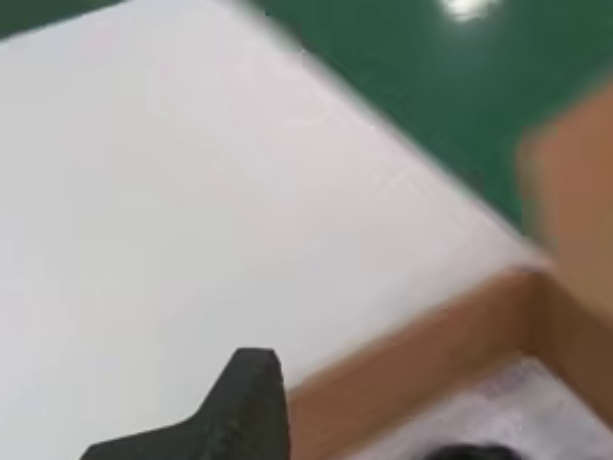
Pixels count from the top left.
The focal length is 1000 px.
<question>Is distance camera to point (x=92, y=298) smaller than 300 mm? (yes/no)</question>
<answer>No</answer>
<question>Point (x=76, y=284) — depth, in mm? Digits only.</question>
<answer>593</answer>
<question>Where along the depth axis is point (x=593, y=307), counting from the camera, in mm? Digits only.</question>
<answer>389</answer>
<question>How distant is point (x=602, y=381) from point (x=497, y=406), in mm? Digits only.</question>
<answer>52</answer>
